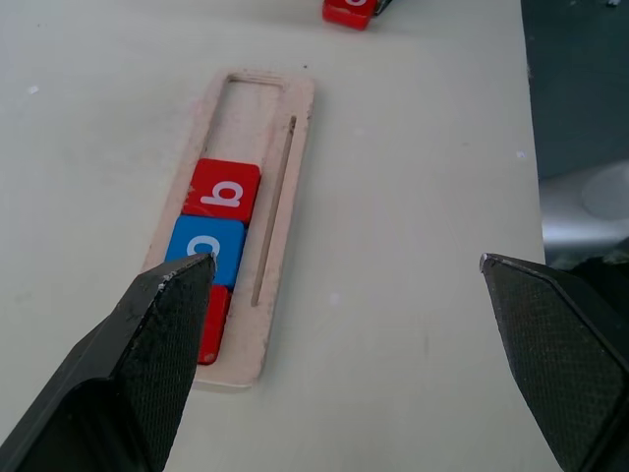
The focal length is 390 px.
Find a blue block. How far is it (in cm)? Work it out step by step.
Location: (198, 235)
Edges: (171, 237), (240, 256)
Apparent size = sqrt((240 - 171)**2 + (256 - 237)**2) = 72 px
Actual size ~ 3.2 cm
Depth = focal length * actual size / apparent size = 390 * 3.2 / 72 = 17.3 cm
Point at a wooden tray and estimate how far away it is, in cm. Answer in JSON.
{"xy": [252, 120], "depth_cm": 20.9}
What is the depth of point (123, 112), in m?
0.21
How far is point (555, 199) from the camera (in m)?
0.38
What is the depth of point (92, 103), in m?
0.21
